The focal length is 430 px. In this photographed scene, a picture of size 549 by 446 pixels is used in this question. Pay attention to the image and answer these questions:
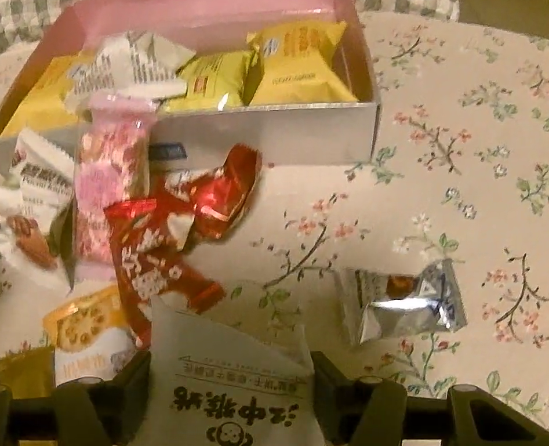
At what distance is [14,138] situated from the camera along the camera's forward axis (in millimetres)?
230

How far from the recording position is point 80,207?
209mm

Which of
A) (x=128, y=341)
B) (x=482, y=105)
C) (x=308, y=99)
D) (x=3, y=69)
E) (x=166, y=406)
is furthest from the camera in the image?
(x=3, y=69)

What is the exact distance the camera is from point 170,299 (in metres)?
0.19

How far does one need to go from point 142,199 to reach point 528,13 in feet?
4.47

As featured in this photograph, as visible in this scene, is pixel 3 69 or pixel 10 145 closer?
pixel 10 145

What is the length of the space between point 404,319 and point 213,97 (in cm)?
15.9

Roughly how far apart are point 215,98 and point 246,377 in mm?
171

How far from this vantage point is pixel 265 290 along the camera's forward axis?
0.691 ft

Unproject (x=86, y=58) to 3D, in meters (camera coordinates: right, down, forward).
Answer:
(-0.137, -0.127, 0.286)

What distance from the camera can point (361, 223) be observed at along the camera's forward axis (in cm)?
23.1

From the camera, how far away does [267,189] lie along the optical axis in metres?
0.25

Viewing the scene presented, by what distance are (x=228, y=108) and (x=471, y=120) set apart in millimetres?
172

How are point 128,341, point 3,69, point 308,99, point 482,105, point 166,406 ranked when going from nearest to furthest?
point 166,406
point 128,341
point 308,99
point 482,105
point 3,69

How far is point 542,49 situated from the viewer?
0.34m

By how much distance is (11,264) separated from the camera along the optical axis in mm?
210

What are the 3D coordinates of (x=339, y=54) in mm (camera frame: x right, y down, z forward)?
(52, -131, 316)

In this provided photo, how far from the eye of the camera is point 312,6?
35.7 centimetres

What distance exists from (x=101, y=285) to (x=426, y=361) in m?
0.17

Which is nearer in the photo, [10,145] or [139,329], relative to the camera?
[139,329]

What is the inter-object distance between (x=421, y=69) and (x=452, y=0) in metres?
0.14

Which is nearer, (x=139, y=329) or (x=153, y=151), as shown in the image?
(x=139, y=329)

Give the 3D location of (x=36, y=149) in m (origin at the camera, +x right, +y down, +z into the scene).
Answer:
(-0.137, -0.046, 0.222)
